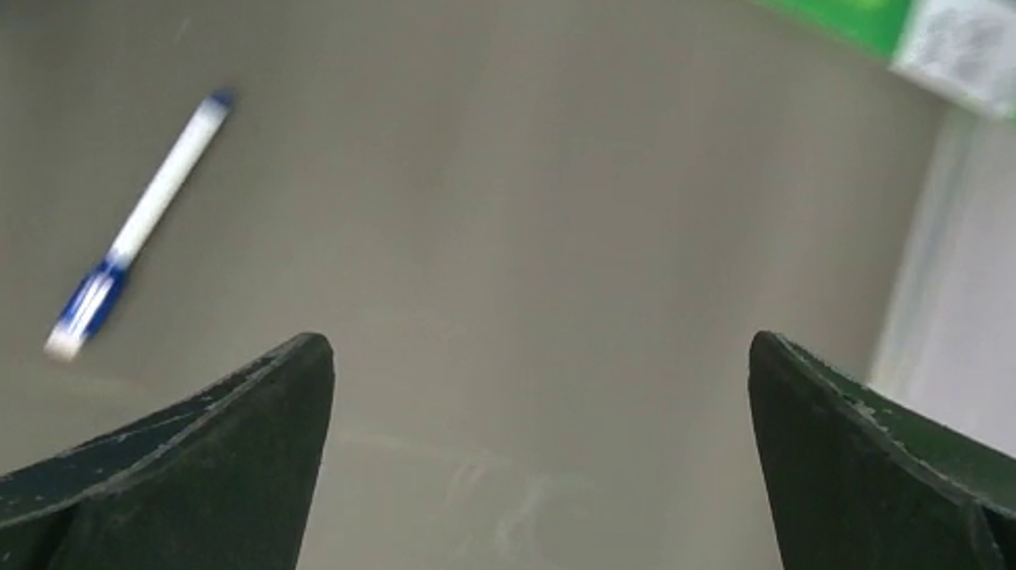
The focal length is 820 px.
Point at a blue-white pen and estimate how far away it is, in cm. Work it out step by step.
Pixel: (94, 296)
Edge pixels: (57, 357), (226, 92)
Size in pixels = √((226 - 57)² + (357 - 92)²) = 314 px
Actual size ≈ 12.2 cm
Depth = focal length × actual size / size in pixels = 820 × 12.2 / 314 = 31.9 cm
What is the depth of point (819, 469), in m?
0.111
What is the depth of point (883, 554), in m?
0.090
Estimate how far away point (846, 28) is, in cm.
37.1
